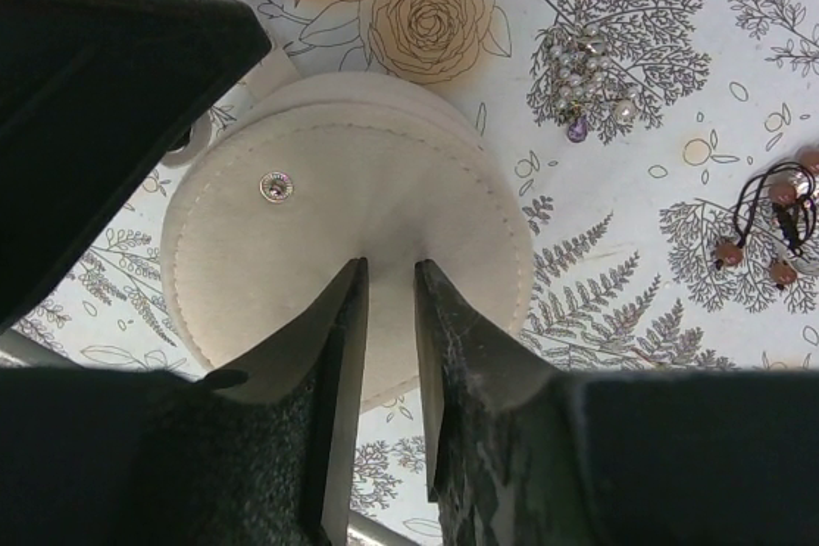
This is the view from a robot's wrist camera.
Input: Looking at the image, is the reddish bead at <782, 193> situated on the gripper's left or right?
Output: right
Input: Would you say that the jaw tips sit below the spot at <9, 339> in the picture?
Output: no
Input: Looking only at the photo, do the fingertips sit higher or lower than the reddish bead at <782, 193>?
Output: lower
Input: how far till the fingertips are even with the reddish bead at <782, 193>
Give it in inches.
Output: 1.6
